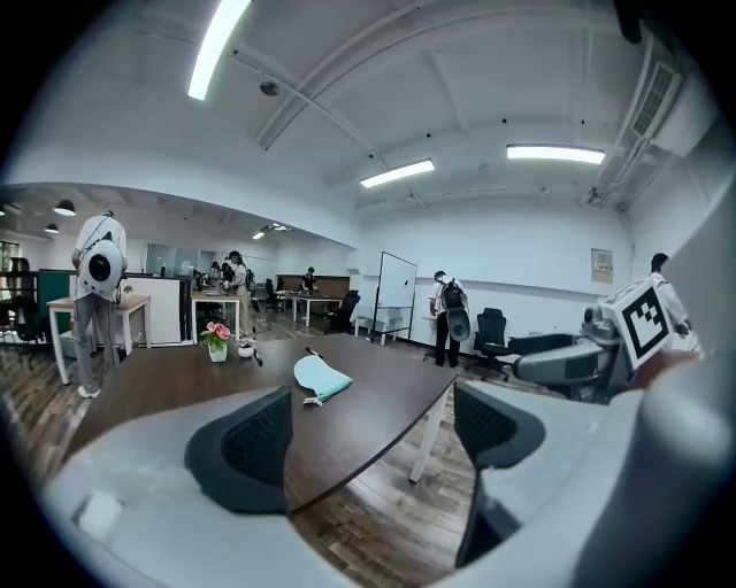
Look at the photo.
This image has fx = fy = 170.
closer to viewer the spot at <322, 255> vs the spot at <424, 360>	The spot at <424, 360>
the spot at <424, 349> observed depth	3.3 m
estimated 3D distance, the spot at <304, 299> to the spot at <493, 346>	4.0 m
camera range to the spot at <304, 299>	4.0 m
